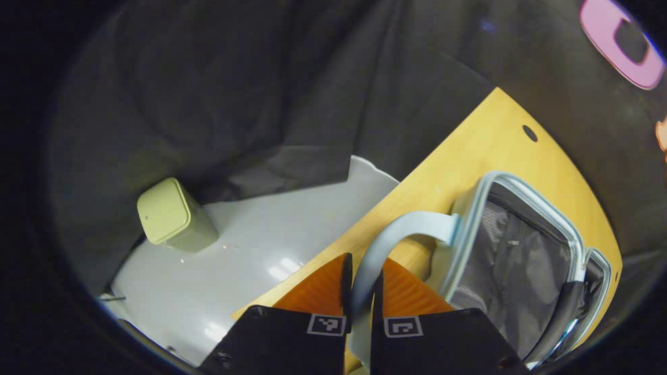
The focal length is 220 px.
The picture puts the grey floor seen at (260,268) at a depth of 820 mm.
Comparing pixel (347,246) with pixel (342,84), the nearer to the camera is pixel (347,246).
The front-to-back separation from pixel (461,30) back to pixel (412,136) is 425 mm.
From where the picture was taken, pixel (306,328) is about 64 mm away.
